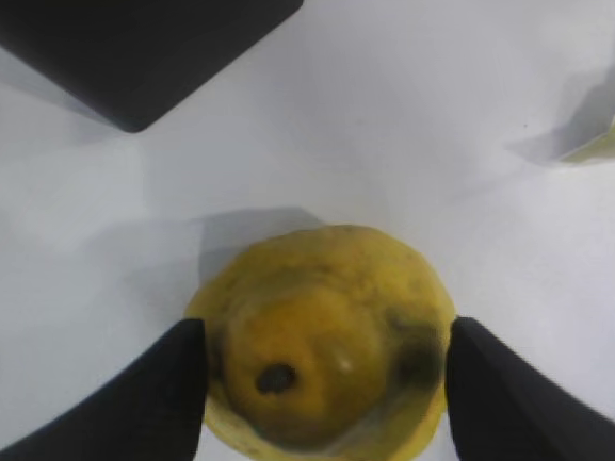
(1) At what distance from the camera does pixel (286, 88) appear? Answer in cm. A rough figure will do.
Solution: 17 cm
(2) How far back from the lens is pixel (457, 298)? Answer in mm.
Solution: 179 mm
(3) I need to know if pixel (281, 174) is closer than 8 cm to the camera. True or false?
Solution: false
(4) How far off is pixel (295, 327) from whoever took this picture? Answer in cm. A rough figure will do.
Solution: 10 cm
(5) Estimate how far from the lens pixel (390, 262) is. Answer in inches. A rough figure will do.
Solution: 5 in
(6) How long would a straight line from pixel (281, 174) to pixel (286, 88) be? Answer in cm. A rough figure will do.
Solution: 3 cm
